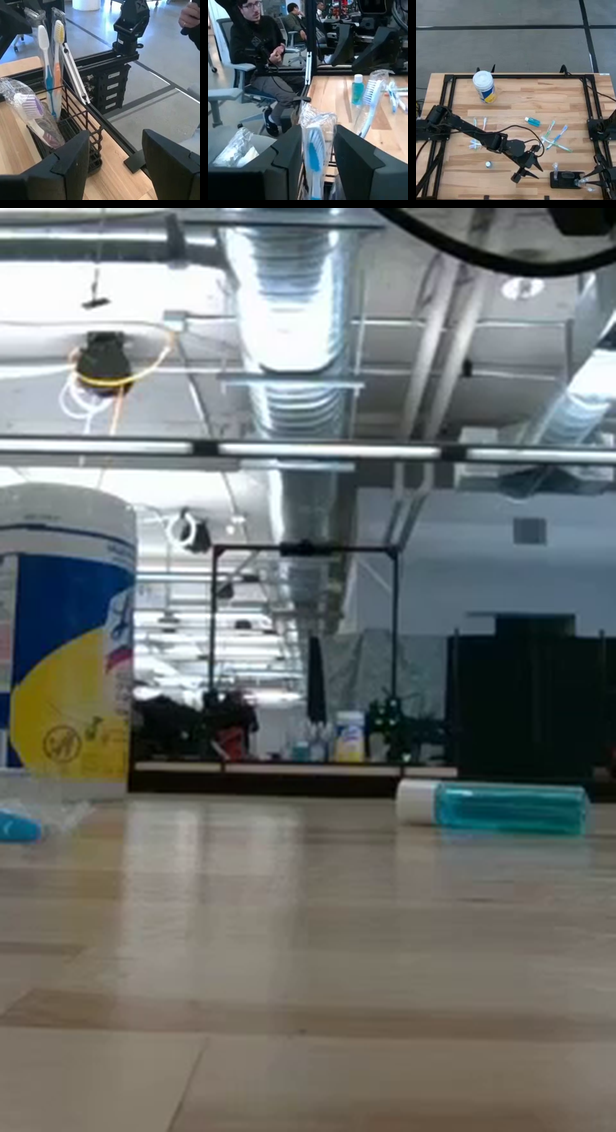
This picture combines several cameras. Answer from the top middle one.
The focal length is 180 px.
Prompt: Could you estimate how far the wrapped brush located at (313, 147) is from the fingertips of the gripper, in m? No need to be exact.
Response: 0.01 meters

